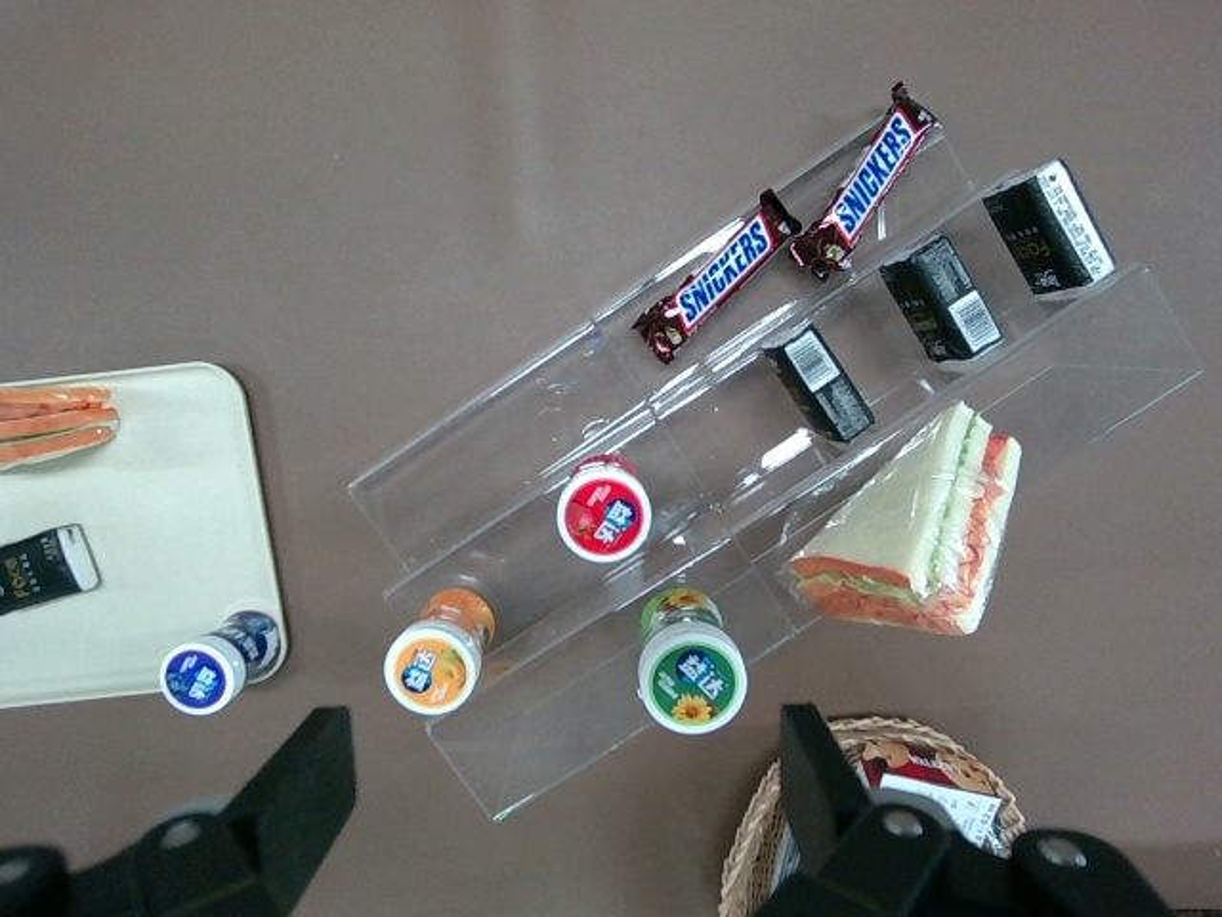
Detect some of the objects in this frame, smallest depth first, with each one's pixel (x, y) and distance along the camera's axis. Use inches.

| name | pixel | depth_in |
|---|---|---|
| wrapped sandwich | [919, 543] | 13.9 |
| white plastic bottle | [692, 677] | 14.7 |
| chocolate candy bar | [932, 287] | 17.1 |
| chocolate candy bar | [1043, 218] | 17.1 |
| chocolate candy bar | [810, 373] | 17.4 |
| chocolate candy bar | [827, 247] | 20.8 |
| chocolate candy bar | [673, 319] | 21.0 |
| wrapped sandwich | [48, 423] | 21.4 |
| wicker basket | [747, 872] | 23.1 |
| clear plastic tray | [736, 478] | 23.3 |
| white tray | [170, 511] | 23.6 |

